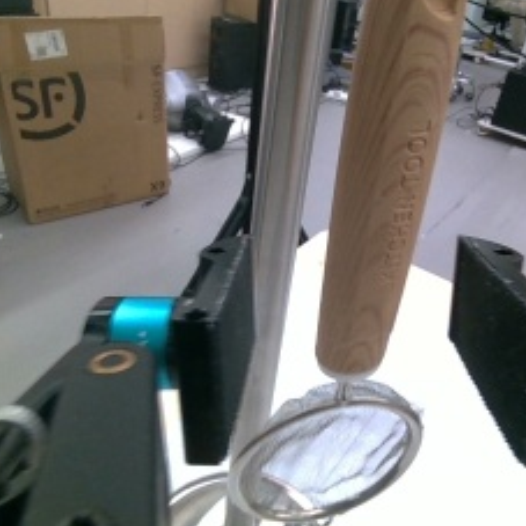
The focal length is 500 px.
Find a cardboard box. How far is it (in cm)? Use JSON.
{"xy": [75, 84], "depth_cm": 163.7}
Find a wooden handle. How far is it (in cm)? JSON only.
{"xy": [415, 3], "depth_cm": 10.6}
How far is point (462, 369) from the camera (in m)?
0.532
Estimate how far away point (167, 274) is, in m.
1.654
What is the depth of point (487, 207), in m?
2.393
